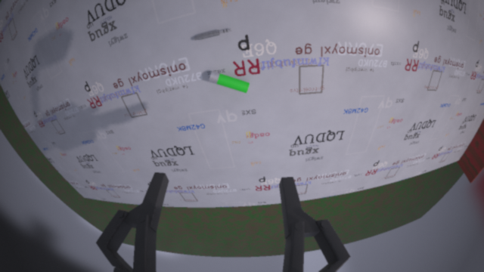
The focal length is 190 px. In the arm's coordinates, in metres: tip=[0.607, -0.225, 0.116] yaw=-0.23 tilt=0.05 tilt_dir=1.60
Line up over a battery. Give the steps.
Battery: pixel (228, 81)
Spot straight below the gripper: (233, 83)
Gap right in the picture ≈ -0.006 m
Gap up in the picture ≈ 0.001 m
Picture right, in the arm's axes = (cos(yaw), sin(yaw)) = (cos(-0.23), sin(-0.23)) = (0.974, -0.228)
Picture up, in the arm's axes = (-sin(yaw), cos(yaw)) = (0.228, 0.974)
Move = gap right × picture right + gap up × picture up = -0.006 × (0.974, -0.228) + 0.001 × (0.228, 0.974) = (-0.006, 0.002) m
Goal = tip + move = (0.607, -0.225) + (-0.006, 0.002) = (0.601, -0.223) m
Length of the move = √((-0.006)² + 0.002²) = 0.006 m
Lined up already (within 0.02 m)? 0.006 < 0.02, so yes
